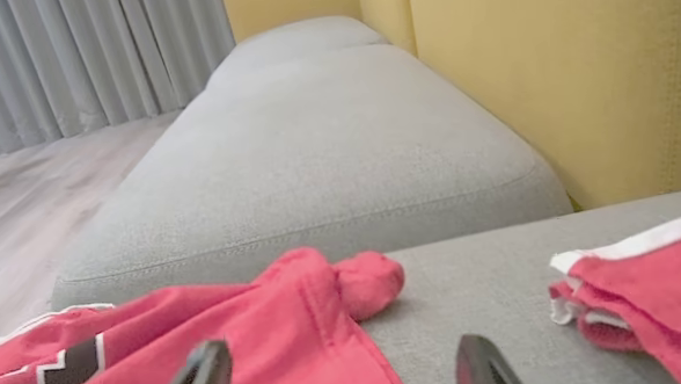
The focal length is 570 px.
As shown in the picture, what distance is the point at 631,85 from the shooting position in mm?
524

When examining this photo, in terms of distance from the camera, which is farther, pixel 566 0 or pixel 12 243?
pixel 12 243

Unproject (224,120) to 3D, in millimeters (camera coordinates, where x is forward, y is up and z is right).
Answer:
(960, 112, -188)

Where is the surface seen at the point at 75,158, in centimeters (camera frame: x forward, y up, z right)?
(291.9, 16.3, -132.1)

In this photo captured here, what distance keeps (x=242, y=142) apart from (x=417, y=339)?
1.862 feet

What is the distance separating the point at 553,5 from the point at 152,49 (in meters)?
3.243

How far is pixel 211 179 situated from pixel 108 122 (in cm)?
326.0

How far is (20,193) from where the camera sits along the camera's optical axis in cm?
250.9

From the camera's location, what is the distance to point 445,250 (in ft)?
1.218

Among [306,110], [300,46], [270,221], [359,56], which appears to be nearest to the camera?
[270,221]

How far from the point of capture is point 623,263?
231mm

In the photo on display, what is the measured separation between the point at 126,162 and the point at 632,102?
2.366 metres

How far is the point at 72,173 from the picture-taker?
2639 mm

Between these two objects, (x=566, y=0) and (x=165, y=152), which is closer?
(x=566, y=0)

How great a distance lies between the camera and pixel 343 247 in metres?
0.553

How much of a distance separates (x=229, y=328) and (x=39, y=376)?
0.287ft

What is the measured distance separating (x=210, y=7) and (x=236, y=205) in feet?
10.297

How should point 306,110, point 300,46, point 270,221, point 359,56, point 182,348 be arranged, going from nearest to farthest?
point 182,348, point 270,221, point 306,110, point 359,56, point 300,46

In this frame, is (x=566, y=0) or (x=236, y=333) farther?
(x=566, y=0)

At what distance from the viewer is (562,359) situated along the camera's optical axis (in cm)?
23.1

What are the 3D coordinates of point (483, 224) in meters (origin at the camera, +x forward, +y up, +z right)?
(0.556, -0.032, 0.138)

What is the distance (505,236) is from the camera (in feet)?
1.231

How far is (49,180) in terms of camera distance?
8.536 feet
